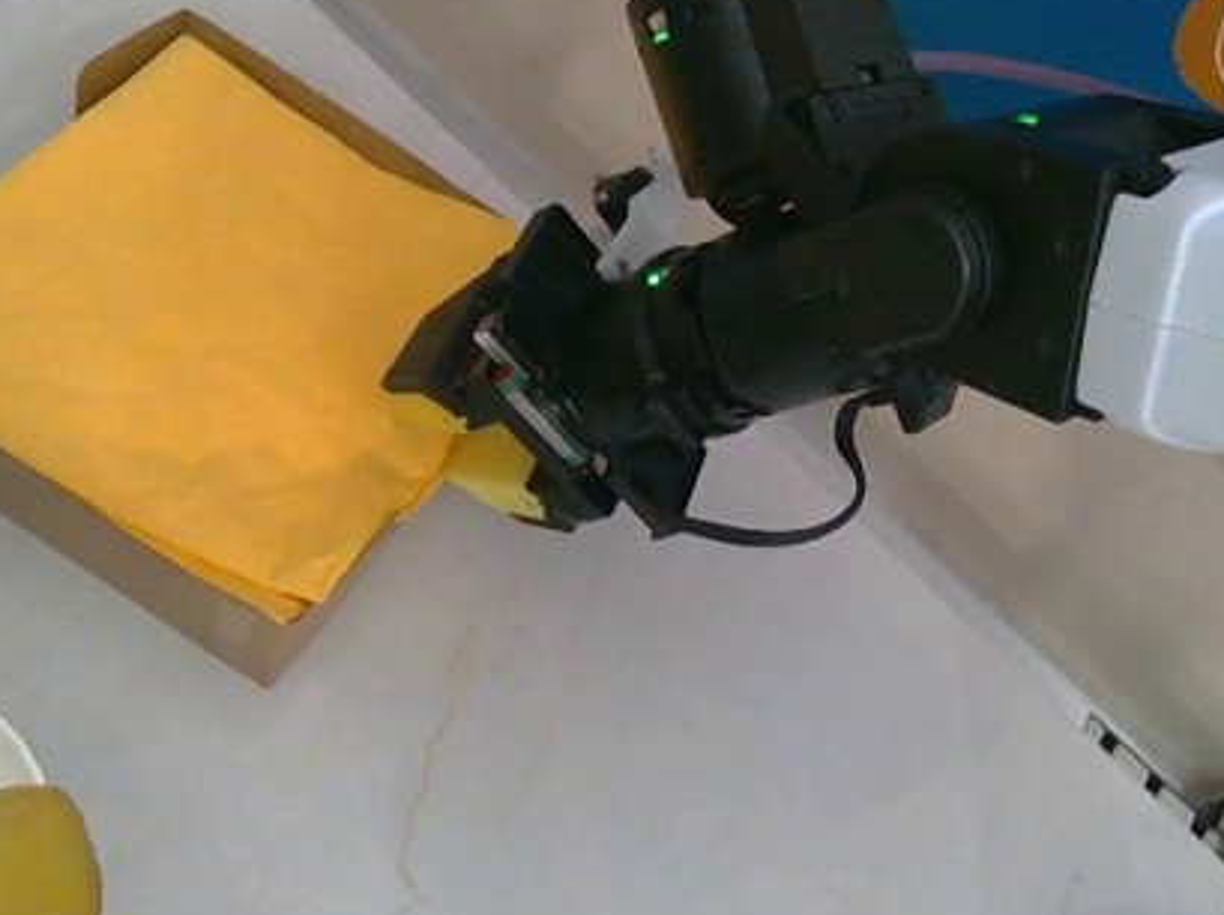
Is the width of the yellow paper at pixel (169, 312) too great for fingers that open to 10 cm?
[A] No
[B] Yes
B

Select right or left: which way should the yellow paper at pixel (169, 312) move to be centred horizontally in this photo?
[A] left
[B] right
B

